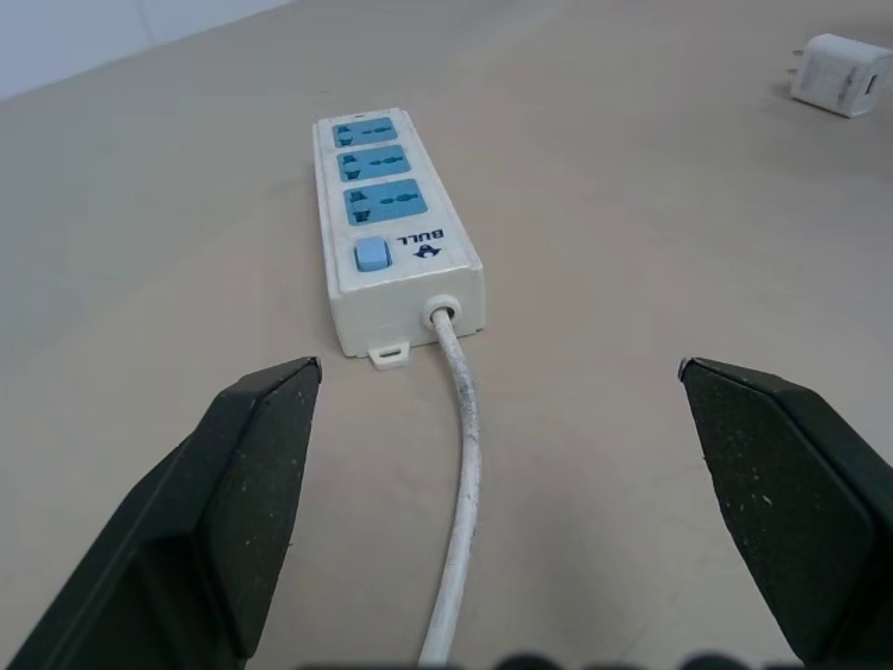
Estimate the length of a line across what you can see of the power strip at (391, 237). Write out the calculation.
Actual size ≈ 5.2 cm
Edges: (324, 248), (462, 227)
Apparent size = √((462 − 324)² + (248 − 227)²) = 140 px
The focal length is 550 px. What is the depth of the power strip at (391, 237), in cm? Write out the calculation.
Distance = focal length × actual size / apparent size = 550 × 5.2 / 140 = 20.4 cm
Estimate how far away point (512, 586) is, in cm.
14.4
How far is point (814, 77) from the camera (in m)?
0.340
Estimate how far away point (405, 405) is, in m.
0.195
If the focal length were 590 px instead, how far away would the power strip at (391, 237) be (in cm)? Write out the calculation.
Distance = focal length × actual size / apparent size = 590 × 5.2 / 140 = 21.9 cm
